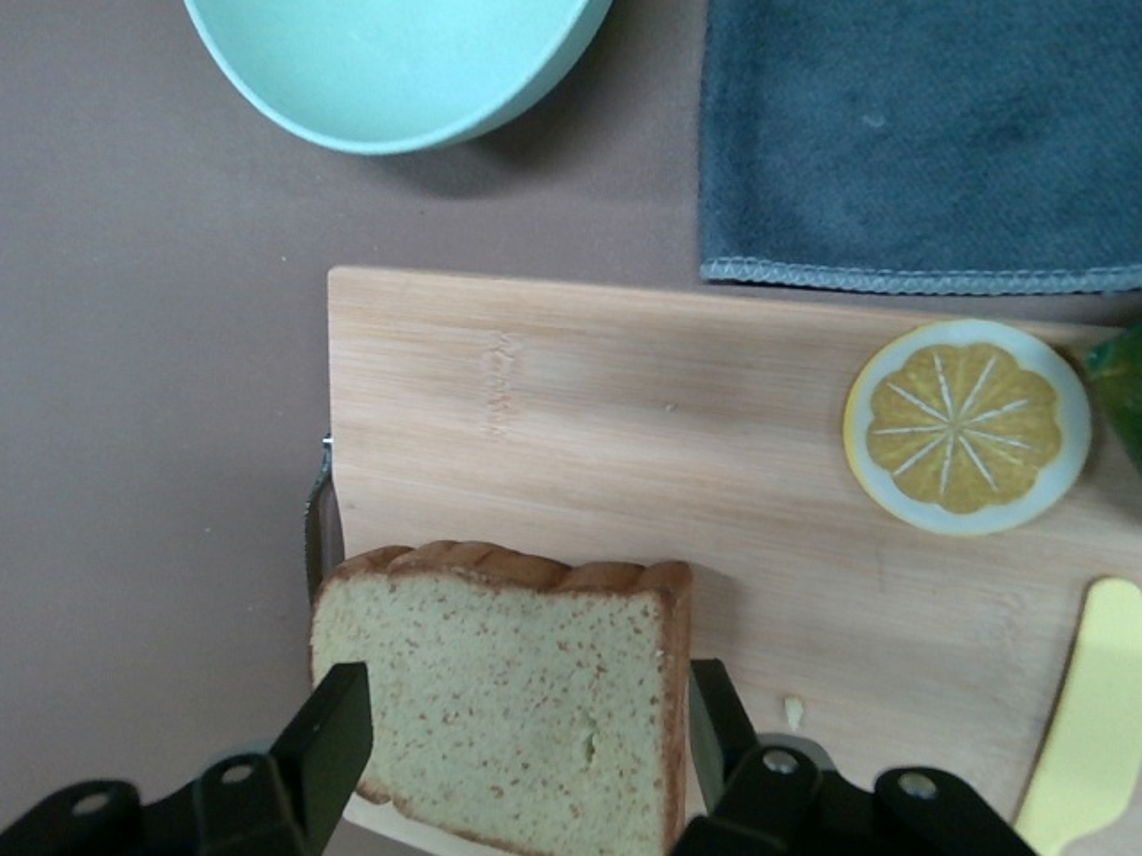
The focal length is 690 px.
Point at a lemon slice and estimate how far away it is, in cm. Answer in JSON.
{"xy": [966, 414], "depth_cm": 18.0}
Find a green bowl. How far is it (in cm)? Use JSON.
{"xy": [359, 75], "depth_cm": 20.7}
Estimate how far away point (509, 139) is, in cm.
22.2
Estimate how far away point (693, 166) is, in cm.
20.5
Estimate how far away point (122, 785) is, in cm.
10.5
